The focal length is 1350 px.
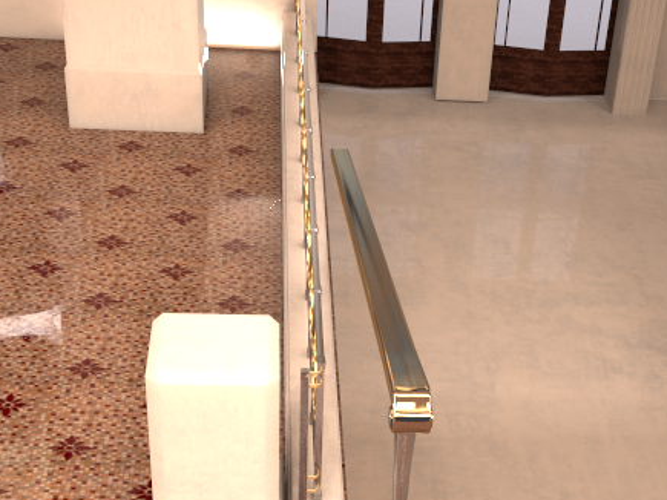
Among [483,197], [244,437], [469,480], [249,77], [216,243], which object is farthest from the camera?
[483,197]

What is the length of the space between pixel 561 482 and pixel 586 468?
282 mm

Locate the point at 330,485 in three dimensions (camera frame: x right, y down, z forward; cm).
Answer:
(-1, 78, 446)

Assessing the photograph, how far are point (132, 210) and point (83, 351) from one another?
4.23 feet

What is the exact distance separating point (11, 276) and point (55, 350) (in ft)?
2.15

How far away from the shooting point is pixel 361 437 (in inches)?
404

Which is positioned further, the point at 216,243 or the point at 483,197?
the point at 483,197

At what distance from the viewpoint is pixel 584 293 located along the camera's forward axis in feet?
40.8

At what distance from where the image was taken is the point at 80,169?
7141 mm

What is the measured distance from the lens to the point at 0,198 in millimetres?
6811

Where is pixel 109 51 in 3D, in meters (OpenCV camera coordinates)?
(-1.14, -0.99, 7.42)

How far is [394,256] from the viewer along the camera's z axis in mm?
12901

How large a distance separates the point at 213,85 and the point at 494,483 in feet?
11.7

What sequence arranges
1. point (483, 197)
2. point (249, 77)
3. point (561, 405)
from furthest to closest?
point (483, 197) > point (561, 405) > point (249, 77)

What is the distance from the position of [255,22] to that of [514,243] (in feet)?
17.1

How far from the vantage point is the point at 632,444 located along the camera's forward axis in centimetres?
1032

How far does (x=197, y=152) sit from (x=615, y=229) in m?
7.19

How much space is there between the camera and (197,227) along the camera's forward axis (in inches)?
261

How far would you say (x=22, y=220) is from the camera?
6.62m

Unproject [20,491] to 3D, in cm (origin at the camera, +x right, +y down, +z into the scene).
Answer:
(-110, 85, 479)

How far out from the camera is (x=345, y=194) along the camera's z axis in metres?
7.10

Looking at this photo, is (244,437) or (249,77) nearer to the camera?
(244,437)

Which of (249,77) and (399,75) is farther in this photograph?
(399,75)
